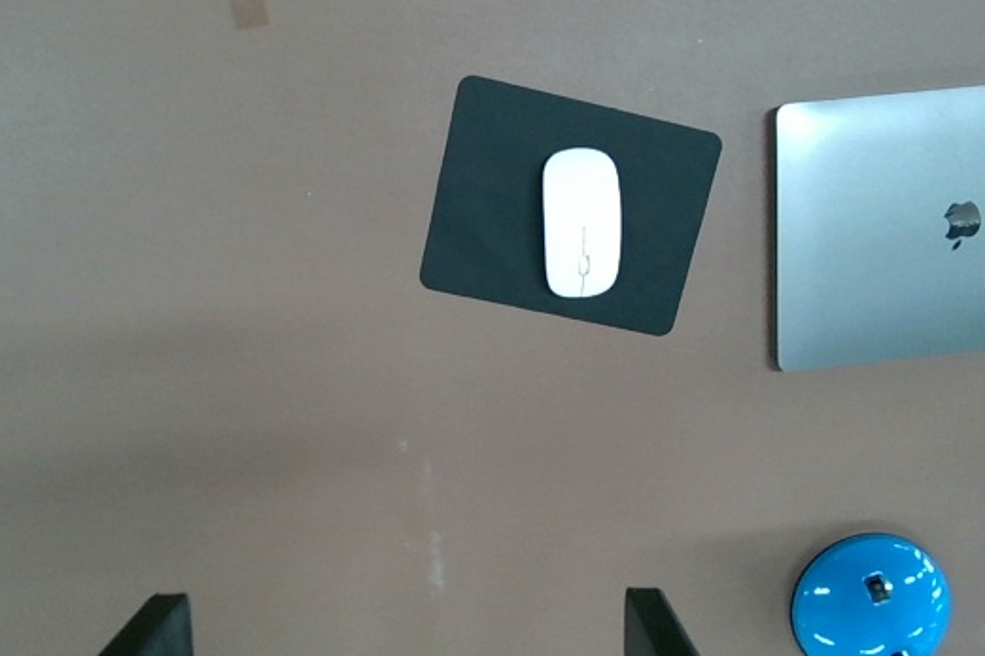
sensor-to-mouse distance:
55.0 cm
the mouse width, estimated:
5.8 cm
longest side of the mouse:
11.3 cm
